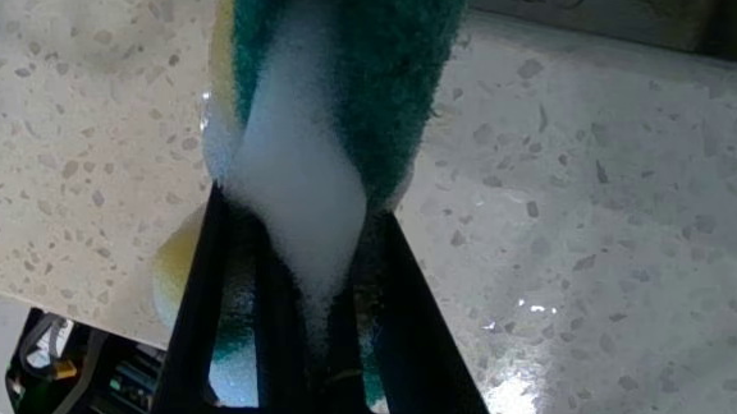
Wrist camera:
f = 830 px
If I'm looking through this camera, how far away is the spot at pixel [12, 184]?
About 8.4 inches from the camera.
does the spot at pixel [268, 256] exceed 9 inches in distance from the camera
No.
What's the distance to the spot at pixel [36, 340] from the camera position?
Approximately 38.9 inches.
